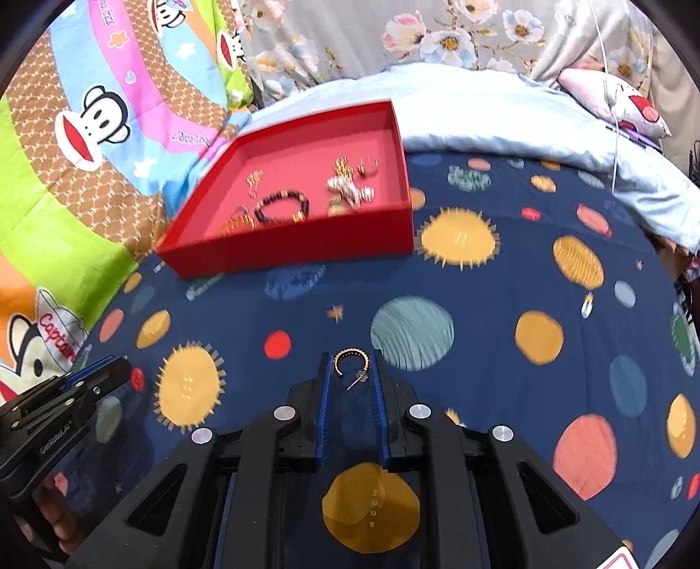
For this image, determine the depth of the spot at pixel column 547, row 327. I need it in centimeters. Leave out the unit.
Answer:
13.7
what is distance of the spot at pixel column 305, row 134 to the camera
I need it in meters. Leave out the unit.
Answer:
0.341
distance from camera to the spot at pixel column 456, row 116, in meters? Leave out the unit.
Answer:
0.357
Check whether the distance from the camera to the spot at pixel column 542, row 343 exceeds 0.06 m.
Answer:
Yes.
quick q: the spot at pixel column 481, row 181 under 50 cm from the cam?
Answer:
Yes.
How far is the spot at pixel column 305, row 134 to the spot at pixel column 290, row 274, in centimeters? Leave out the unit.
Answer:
25.3
